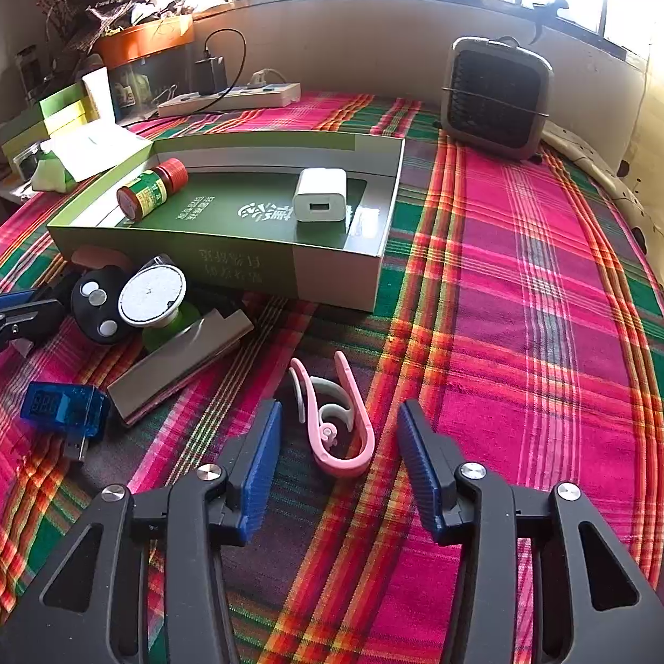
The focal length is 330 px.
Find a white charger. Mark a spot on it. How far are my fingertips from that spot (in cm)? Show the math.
Where the fingertips would meet: at (339, 416), depth ≈ 12.9 cm
White charger: at (319, 195), depth ≈ 19.3 cm
Ahead = object depth − fingertip depth = 19.3 − 12.9 = 6.4 cm
Right of the fingertips ≈ -1.2 cm
Down from the fingertips ≈ -11.6 cm
Straight-line distance = √(ahead² + right² + down²) = √(6.4² + (-1.2)² + (-11.6)²) = 13.3 cm
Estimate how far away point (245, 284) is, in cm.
16.6
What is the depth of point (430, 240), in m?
0.198
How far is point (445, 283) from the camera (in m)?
0.174
